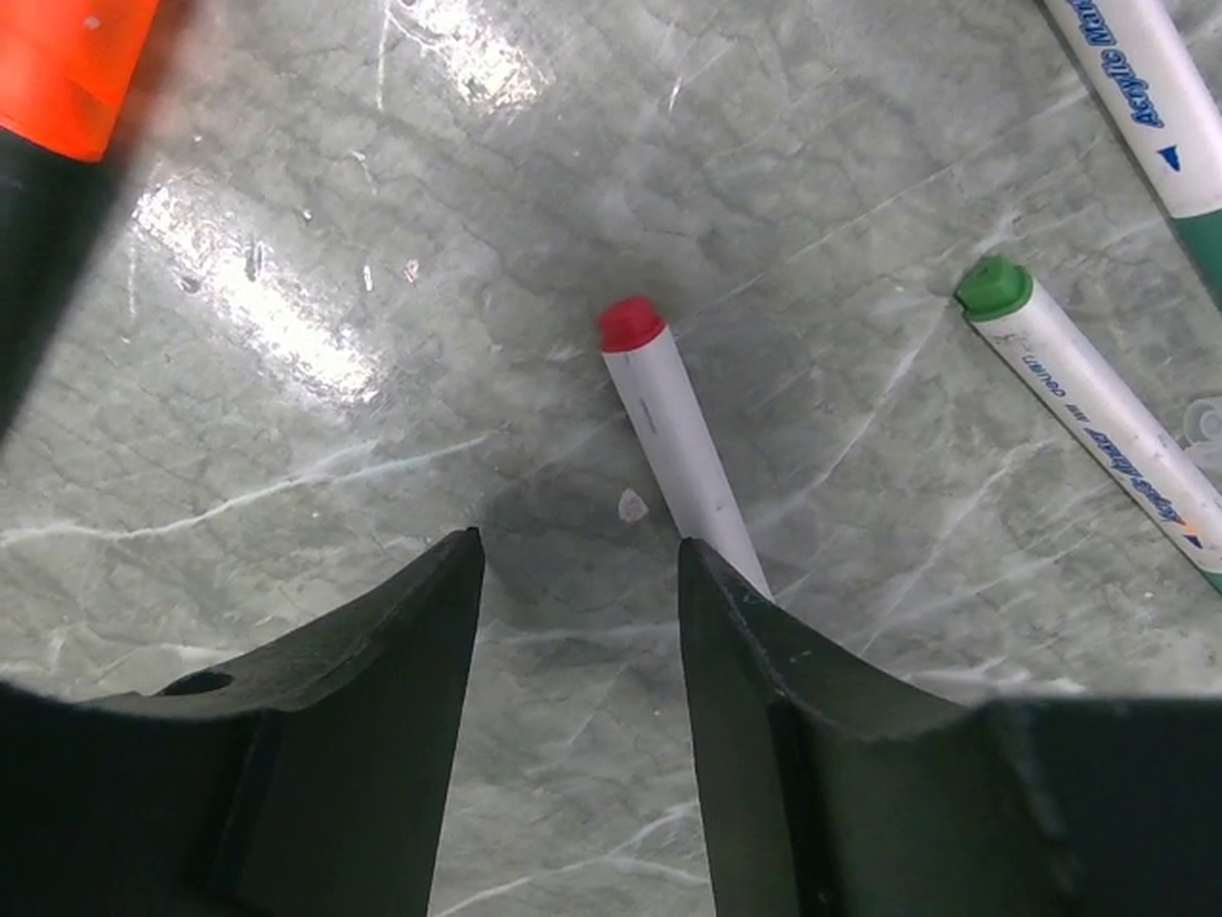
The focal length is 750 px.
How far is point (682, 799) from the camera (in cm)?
18.8
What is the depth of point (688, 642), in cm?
13.4
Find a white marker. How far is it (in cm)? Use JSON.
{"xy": [642, 358], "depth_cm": 14.0}
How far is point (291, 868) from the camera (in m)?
0.069
